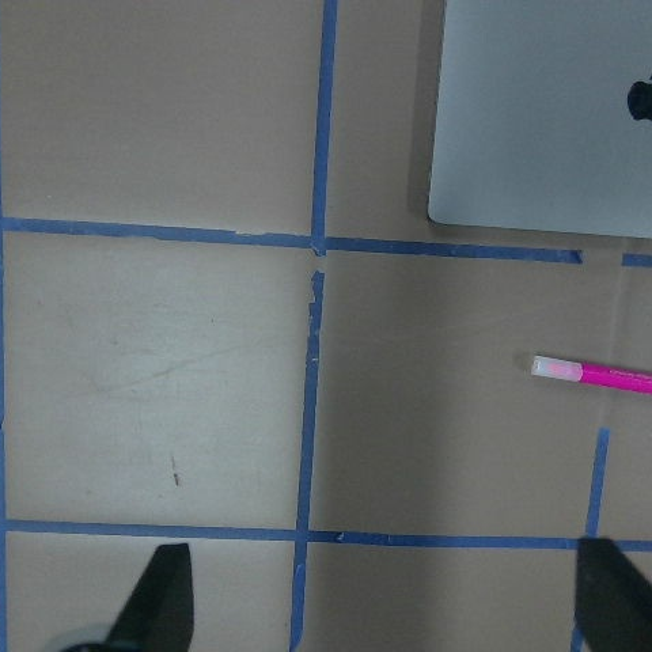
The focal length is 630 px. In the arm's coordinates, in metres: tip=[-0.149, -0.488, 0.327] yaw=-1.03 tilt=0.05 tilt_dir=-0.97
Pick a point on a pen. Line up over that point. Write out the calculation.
Pen: pixel (614, 381)
Where the gripper would land: (327, 355)
Offset right in the image ≈ 0.225 m
Offset up in the image ≈ -0.024 m
Image right, in the arm's axes = (cos(yaw), sin(yaw)) = (cos(-1.03), sin(-1.03)) = (0.515, -0.857)
Image up, in the arm's axes = (-sin(yaw), cos(yaw)) = (0.857, 0.515)
Move = offset right * image right + offset up * image up = 0.225 * (0.515, -0.857) + (-0.024) * (0.857, 0.515) = (0.095, -0.205) m
Target = tip + move = (-0.149, -0.488) + (0.095, -0.205) = (-0.054, -0.693) m
Distance to move = sqrt(0.095^2 + (-0.205)^2) = 0.226 m
Already lined up (within 0.02 m)? 0.226 >= 0.02, so no
